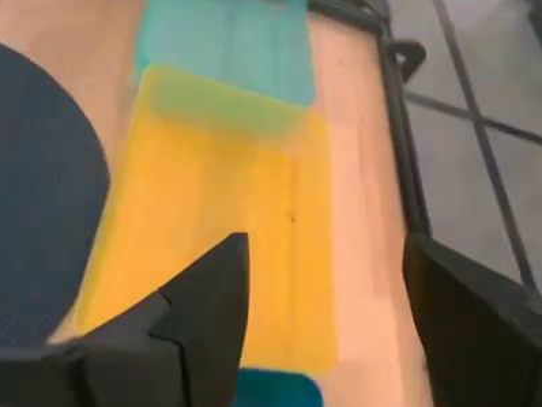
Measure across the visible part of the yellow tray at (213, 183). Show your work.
Real size ≈ 20.2 cm
Edge pixels: (108, 197), (330, 242)
Apparent size = √((330 − 108)² + (242 − 197)²) = 227 px
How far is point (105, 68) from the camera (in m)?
0.468
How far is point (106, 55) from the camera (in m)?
0.478
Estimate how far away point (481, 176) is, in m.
2.072
